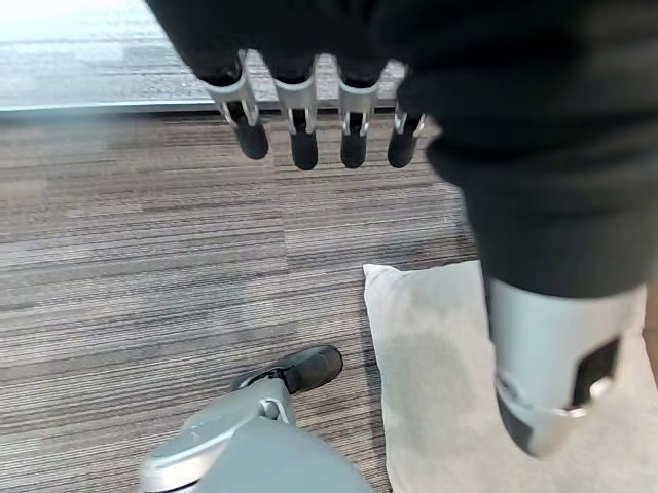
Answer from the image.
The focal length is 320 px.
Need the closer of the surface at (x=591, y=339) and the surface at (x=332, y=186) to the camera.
Pretty sure it's the surface at (x=591, y=339).

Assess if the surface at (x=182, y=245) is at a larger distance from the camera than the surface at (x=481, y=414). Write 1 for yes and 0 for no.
1

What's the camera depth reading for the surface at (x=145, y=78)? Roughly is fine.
Close to 523mm.

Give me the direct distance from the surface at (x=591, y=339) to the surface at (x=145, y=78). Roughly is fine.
Estimated: 663mm.

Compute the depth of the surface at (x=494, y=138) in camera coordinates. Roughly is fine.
I'd estimate 53mm.

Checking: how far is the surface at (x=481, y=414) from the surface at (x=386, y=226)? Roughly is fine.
~344mm

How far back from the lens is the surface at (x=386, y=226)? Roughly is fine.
It's about 611mm away.

